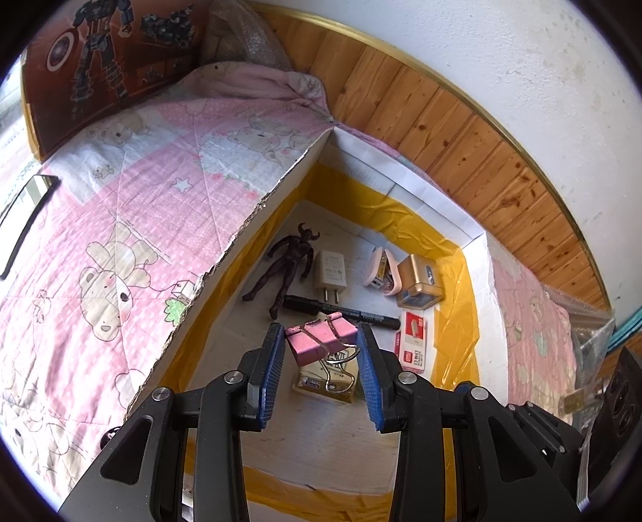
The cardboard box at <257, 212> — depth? Approx. 13.1 cm
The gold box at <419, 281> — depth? Approx. 26.7 cm
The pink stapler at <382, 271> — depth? Approx. 29.0 cm
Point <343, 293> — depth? Approx. 27.7 cm
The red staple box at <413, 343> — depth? Approx. 25.7 cm
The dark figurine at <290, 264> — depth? Approx. 25.5 cm
